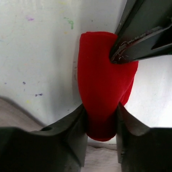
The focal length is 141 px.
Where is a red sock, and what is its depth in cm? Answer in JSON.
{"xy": [97, 96], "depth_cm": 11.0}
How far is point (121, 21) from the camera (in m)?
0.10
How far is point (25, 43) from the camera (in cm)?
10.8
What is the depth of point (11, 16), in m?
0.10
